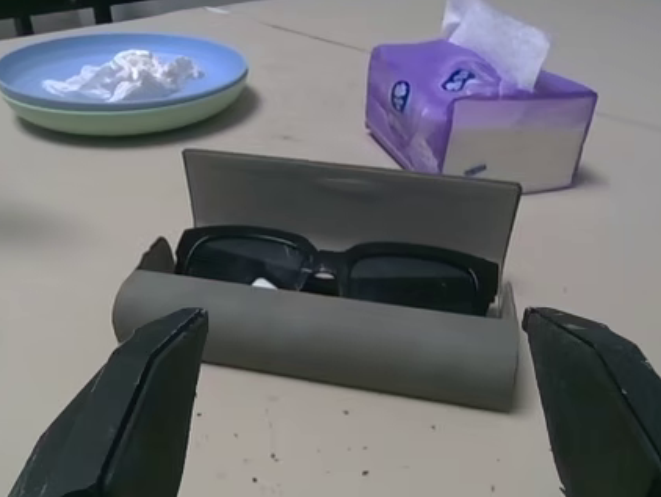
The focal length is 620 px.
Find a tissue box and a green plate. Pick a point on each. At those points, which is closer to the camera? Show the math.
Tissue box: at (428, 115), depth ≈ 34.7 cm
Green plate: at (177, 115), depth ≈ 42.9 cm
Depths: 34.7 < 42.9
Answer: tissue box
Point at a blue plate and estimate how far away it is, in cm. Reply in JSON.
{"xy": [24, 68], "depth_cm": 48.6}
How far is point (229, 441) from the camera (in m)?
0.21
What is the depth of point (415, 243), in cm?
26.2
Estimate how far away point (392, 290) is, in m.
0.25
